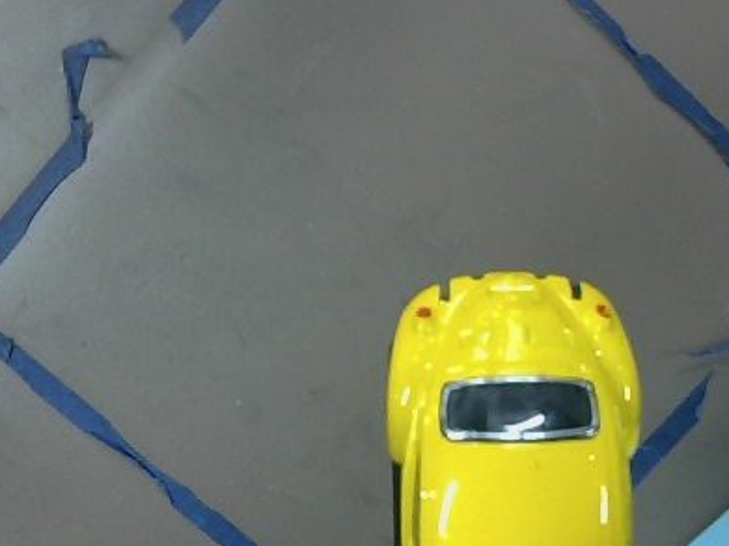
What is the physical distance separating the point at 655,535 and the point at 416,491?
0.702 ft

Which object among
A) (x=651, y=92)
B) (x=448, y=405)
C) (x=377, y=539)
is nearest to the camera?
(x=448, y=405)

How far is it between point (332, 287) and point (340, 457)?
6.7 cm

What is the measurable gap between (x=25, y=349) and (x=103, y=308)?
35 millimetres

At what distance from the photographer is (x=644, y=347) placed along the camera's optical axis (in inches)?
12.54

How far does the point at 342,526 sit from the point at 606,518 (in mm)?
214

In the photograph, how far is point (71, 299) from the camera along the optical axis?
0.342 m

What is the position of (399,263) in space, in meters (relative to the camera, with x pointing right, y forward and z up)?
(0.014, 0.326, 0.003)

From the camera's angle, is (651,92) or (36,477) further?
(36,477)

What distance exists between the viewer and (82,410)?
346mm

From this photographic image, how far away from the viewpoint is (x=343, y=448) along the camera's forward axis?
33.6 centimetres

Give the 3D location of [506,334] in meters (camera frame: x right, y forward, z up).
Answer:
(0.025, 0.153, -0.011)

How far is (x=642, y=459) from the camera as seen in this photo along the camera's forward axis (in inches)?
12.72

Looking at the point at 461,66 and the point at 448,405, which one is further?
the point at 461,66

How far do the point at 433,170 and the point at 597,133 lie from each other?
6.2 cm

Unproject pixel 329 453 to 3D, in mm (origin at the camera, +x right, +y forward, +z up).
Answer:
(-14, 337, -70)

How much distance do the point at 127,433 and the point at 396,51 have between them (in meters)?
0.179

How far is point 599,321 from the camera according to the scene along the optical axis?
15.7cm

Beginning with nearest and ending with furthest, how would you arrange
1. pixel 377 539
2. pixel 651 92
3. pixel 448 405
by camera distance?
1. pixel 448 405
2. pixel 651 92
3. pixel 377 539

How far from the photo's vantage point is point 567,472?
0.142 metres

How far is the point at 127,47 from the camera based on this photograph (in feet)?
1.084

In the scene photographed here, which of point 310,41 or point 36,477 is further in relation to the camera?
point 36,477

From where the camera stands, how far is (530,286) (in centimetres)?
16.1
